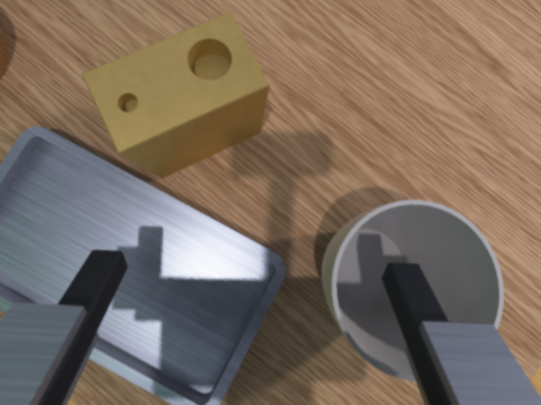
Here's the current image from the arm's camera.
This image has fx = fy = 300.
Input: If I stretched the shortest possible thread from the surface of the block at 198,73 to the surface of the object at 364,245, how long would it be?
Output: 0.067 m.
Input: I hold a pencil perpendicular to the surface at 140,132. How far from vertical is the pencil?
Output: 0 deg.
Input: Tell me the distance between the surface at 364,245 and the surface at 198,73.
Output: 0.130 m.
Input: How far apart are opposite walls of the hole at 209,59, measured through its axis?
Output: 0.018 m.
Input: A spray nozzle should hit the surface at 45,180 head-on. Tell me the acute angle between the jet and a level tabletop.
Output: 90 deg.
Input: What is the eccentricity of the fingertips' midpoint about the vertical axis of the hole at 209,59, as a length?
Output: 0.086 m.
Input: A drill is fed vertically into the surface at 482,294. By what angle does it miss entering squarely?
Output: 85 deg.
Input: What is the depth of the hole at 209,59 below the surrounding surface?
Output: 0.011 m.
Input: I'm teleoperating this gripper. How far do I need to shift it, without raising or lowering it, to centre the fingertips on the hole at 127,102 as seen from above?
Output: 0.082 m.
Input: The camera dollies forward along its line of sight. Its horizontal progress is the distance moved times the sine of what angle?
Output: 7 deg.
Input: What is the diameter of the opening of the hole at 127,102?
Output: 0.008 m.
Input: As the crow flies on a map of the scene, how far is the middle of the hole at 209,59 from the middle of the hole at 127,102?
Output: 0.037 m.
